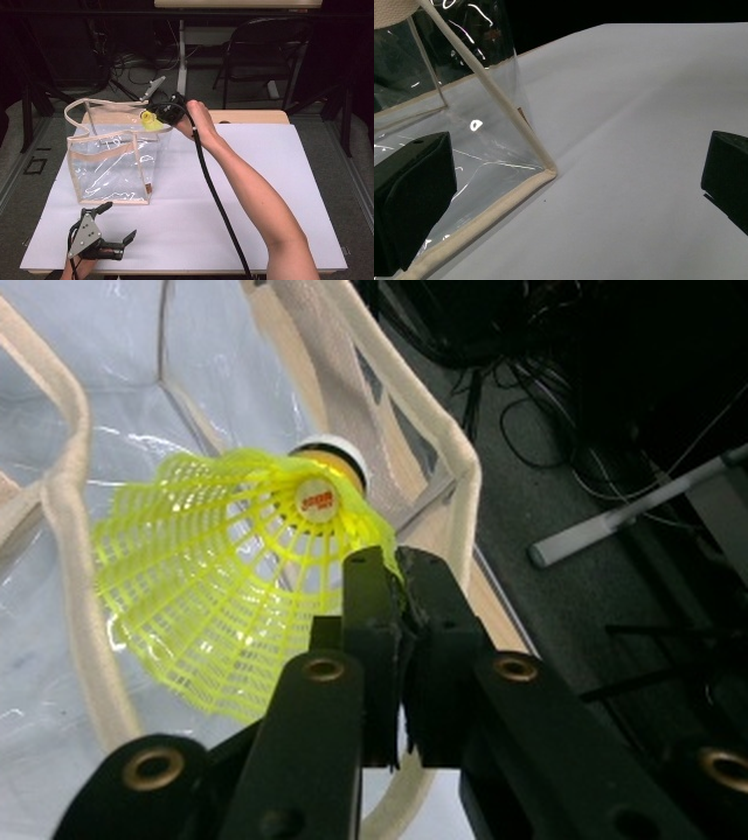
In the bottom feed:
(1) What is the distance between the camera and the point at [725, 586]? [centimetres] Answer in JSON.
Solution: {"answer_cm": 173.3}
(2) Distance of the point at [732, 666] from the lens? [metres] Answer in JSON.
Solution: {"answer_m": 0.914}
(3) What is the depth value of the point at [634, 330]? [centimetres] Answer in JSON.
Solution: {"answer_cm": 145.8}
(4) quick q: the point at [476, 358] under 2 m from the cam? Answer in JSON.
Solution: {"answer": true}
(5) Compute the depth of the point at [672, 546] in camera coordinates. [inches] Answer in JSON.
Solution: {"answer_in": 67.0}
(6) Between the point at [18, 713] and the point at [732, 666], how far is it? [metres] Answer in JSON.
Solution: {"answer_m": 1.054}
